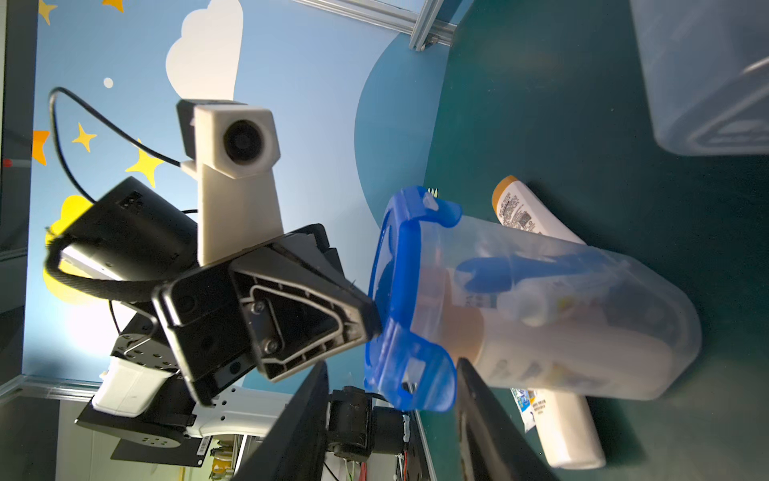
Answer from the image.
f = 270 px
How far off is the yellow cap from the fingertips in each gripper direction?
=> right: 4.7 inches, then up: 0.3 inches, then forward: 7.6 inches
